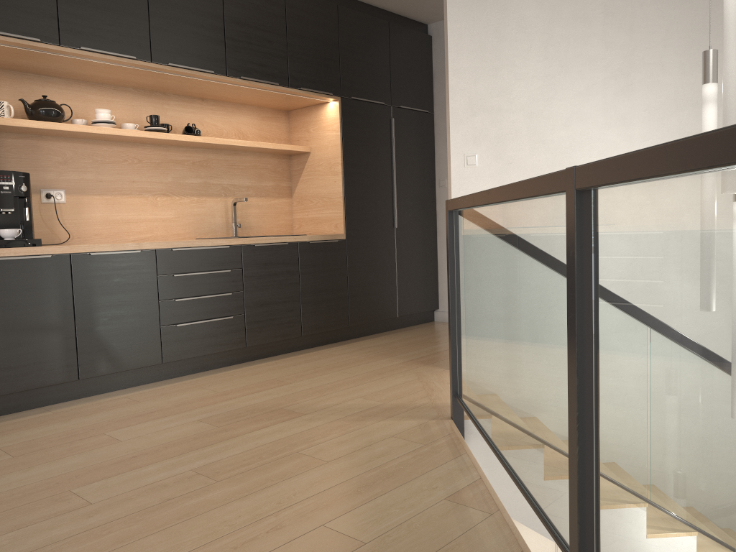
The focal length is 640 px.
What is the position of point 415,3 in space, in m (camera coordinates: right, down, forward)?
(0.39, -2.22, 5.21)

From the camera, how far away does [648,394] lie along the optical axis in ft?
3.53

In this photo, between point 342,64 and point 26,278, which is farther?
point 342,64

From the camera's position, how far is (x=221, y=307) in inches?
163

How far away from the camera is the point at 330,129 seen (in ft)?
16.3

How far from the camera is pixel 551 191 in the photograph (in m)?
1.46

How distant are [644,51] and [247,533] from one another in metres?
3.48

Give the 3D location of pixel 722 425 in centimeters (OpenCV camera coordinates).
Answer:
(48, 20, 87)

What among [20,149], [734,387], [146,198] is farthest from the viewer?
[146,198]

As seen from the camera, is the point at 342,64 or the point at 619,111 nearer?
the point at 619,111

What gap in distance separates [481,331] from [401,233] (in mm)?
3192

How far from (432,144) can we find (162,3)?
272cm

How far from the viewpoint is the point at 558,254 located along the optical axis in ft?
4.91

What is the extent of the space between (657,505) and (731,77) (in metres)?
2.09

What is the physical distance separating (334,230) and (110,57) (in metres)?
2.07

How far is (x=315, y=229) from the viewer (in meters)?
5.18

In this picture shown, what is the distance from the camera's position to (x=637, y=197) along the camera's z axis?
109 cm

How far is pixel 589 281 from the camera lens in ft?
4.36

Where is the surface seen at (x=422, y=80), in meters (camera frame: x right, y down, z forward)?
(0.48, -1.73, 5.64)

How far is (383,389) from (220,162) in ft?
7.57

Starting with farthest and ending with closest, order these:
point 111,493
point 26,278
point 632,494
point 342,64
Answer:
point 342,64 → point 26,278 → point 111,493 → point 632,494

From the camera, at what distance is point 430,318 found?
5908 mm

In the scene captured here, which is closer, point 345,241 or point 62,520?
point 62,520
